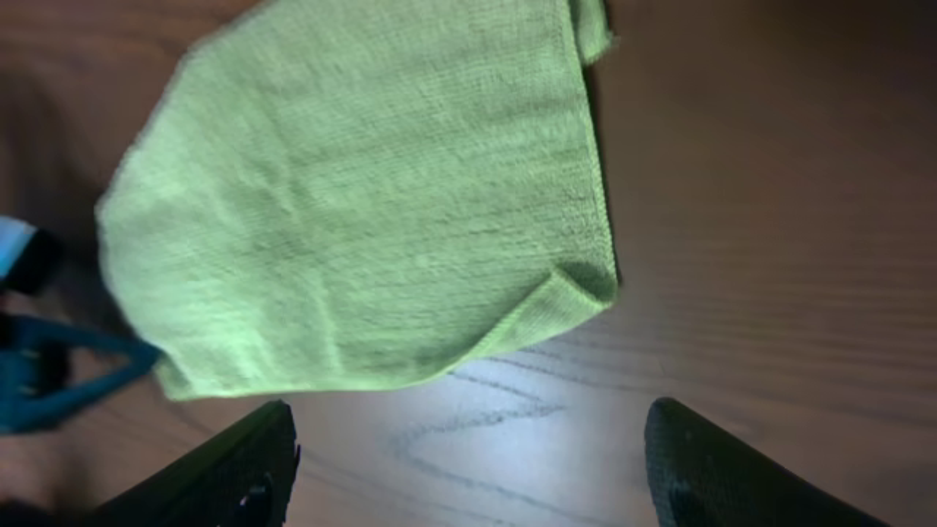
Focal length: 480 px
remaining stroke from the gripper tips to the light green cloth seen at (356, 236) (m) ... 0.159
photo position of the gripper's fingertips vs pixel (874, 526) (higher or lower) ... higher
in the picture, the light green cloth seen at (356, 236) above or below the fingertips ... above
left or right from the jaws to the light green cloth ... left
